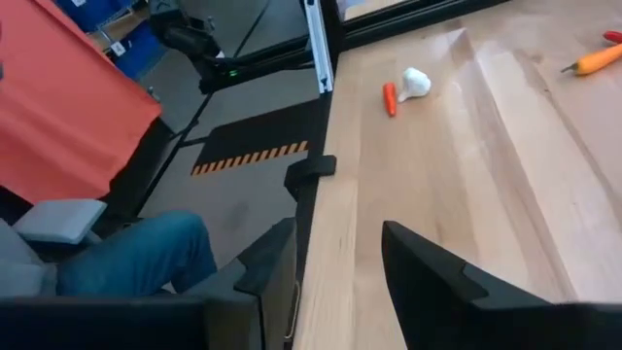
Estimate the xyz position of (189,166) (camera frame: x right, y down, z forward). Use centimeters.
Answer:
(-82.2, -7.3, 209.7)

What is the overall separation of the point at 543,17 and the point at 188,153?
2174 mm

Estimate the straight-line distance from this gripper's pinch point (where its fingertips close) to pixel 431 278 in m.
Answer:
0.041

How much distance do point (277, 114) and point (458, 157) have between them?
189.1cm

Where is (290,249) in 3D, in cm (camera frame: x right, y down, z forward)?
(-0.6, 2.0, 8.6)

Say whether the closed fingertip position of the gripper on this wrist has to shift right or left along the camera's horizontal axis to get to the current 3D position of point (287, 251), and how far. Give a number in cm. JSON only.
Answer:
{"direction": "left", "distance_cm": 1.7}

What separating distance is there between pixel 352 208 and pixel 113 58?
324.5 centimetres

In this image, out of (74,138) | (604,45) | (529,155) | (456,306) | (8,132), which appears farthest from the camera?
(74,138)

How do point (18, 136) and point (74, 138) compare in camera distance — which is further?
point (74, 138)

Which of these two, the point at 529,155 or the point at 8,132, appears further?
the point at 8,132

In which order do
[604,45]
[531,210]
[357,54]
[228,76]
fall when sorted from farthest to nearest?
[228,76], [357,54], [604,45], [531,210]

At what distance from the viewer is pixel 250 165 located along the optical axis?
6.047 feet

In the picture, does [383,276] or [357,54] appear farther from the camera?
[357,54]

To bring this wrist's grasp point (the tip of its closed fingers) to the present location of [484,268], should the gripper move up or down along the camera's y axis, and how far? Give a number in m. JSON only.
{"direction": "down", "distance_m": 0.045}

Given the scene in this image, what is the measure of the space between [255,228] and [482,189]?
52.26 inches

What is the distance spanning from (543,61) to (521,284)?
0.253 m

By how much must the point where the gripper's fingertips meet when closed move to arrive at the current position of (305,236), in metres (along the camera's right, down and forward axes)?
(-0.017, 0.037, 0.187)

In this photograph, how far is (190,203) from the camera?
1.824 m

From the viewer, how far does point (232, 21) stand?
11.939 feet

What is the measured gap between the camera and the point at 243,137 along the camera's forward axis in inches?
81.28

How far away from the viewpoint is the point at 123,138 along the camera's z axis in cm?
201.7

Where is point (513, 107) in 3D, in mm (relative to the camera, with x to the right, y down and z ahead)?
(195, -68, 304)

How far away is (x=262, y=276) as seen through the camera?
6.5 cm

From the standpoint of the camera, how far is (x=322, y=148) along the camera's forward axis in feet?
1.226

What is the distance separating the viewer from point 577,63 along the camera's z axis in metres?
0.294

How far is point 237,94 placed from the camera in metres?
2.543

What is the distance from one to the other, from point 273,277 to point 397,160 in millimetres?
266
